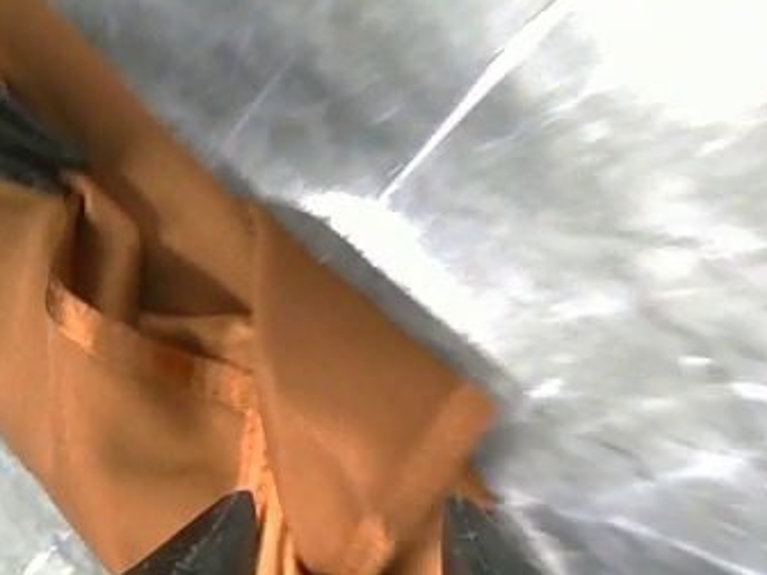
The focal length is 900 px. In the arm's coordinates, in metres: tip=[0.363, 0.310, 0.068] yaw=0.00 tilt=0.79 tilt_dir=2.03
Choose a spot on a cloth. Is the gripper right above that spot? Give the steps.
Cloth: pixel (154, 343)
Spot straight below the gripper: (420, 472)
Offset right in the image ≈ -0.062 m
Offset up in the image ≈ 0.023 m
Image right, in the arm's axes = (cos(yaw), sin(yaw)) = (cos(0.00), sin(0.00)) = (1.000, 0.000)
Image up, in the arm's axes = (-sin(yaw), cos(yaw)) = (0.000, 1.000)
Move = offset right · image right + offset up · image up = -0.062 · (1.000, 0.000) + 0.023 · (0.000, 1.000) = (-0.062, 0.023) m
New position = tip + move = (0.363, 0.310) + (-0.062, 0.023) = (0.301, 0.333) m
Length of the move = √((-0.062)² + 0.023²) = 0.066 m
Lined up (within 0.02 m)? 0.066 ≥ 0.02, so no
